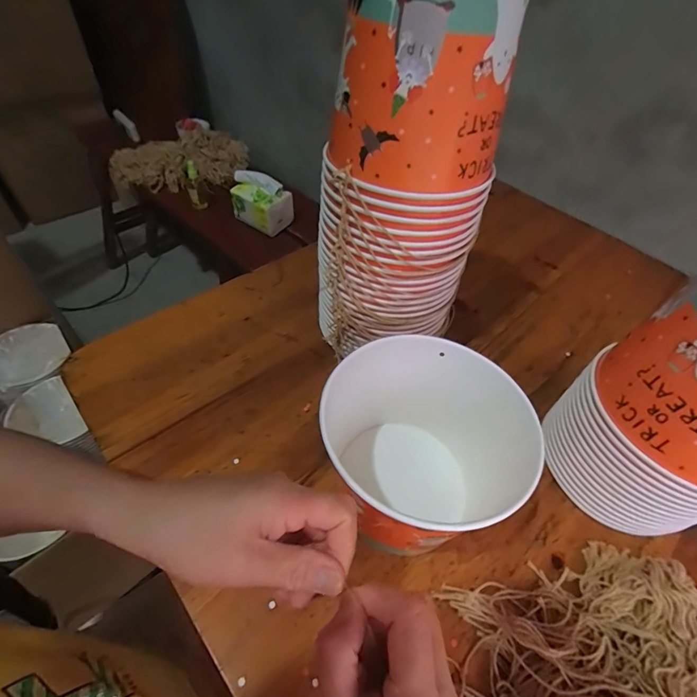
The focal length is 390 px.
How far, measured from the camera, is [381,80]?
0.942 ft

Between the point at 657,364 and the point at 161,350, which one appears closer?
the point at 657,364

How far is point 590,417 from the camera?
36.8 cm

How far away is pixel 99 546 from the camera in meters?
0.59

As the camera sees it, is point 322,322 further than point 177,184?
No

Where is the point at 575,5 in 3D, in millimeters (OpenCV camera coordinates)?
(368, -555, 638)

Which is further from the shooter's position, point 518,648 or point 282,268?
point 282,268

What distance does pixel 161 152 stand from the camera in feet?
3.56

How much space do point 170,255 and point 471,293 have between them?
1.39 meters

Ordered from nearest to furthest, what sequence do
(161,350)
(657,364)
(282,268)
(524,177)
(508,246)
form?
1. (657,364)
2. (161,350)
3. (282,268)
4. (508,246)
5. (524,177)

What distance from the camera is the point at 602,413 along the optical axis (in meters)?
0.35

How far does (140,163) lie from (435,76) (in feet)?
3.59

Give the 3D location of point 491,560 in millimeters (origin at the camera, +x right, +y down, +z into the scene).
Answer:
(131, 195, 362)

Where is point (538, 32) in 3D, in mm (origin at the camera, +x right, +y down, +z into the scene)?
(329, -547, 683)

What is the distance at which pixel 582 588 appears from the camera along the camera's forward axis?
0.34 metres

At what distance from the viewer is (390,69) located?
0.28m

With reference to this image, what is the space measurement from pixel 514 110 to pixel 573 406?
0.64 m

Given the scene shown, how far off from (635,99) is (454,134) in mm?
574

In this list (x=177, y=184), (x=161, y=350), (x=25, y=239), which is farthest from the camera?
(x=25, y=239)

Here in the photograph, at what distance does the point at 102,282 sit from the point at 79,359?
1.17 meters

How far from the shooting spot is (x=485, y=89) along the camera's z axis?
0.951 ft

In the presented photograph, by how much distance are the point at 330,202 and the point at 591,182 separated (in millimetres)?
611

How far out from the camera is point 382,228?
13.94 inches
